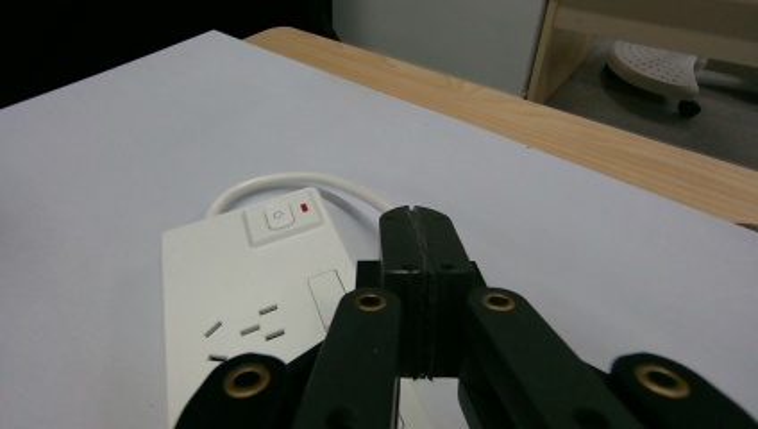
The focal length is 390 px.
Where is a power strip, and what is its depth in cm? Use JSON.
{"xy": [260, 267], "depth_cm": 18.1}
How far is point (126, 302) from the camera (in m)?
0.20
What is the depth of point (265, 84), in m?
0.36
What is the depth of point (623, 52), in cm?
149.9
